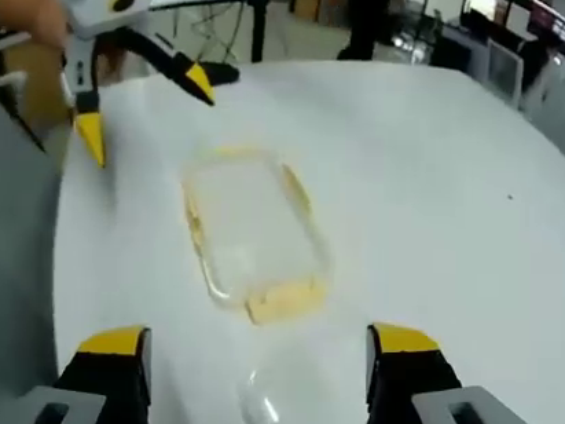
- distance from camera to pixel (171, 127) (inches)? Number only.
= 14.4
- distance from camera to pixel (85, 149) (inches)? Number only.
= 12.4
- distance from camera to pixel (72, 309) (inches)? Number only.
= 7.2
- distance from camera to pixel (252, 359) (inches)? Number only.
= 7.4
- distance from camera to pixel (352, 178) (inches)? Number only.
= 13.3
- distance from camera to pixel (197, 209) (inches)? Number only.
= 10.8
